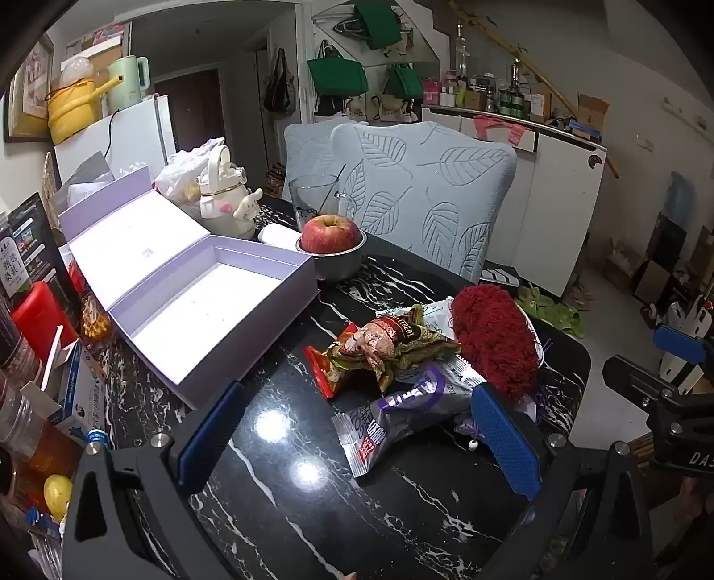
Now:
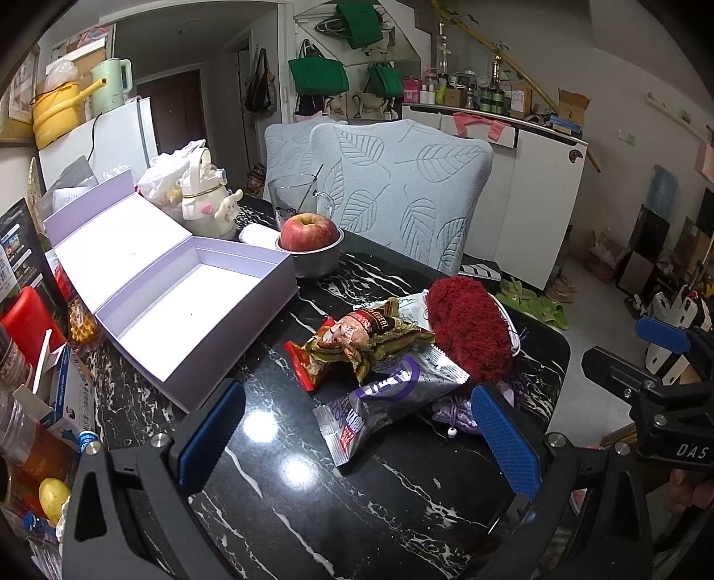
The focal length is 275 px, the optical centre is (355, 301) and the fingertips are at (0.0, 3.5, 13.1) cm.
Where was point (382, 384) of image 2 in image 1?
[406, 395]
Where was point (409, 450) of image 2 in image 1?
[429, 463]
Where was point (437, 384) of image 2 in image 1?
[462, 396]
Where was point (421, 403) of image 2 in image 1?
[445, 415]
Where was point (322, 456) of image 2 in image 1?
[339, 466]
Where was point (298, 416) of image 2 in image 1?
[316, 423]
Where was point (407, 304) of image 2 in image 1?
[432, 311]
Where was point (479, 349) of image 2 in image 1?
[507, 361]
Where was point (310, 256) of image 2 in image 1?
[332, 258]
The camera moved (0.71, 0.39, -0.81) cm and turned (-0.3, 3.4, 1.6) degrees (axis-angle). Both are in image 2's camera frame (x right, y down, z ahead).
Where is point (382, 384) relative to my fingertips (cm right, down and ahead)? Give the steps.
Match in image 1: (406, 395)
Lens distortion: too large to triangulate
Depth ≈ 19.4 cm
Right of the camera ≈ 1.9 cm
Down from the camera ≈ 6.1 cm
From the fingertips = (right, down, depth) − fingertips = (1.9, 6.1, 19.4) − (0.0, 3.5, 13.1) = (1.9, 2.6, 6.3) cm
Between the fingers? no
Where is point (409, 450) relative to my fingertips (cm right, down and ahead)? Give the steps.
Match in image 1: (429, 463)
Lens distortion: too large to triangulate
Depth ≈ 20.4 cm
Right of the camera ≈ 4.5 cm
Down from the camera ≈ 12.5 cm
From the fingertips = (right, down, depth) − fingertips = (4.5, 12.5, 20.4) − (0.0, 3.5, 13.1) = (4.5, 9.0, 7.3) cm
Between the fingers? no
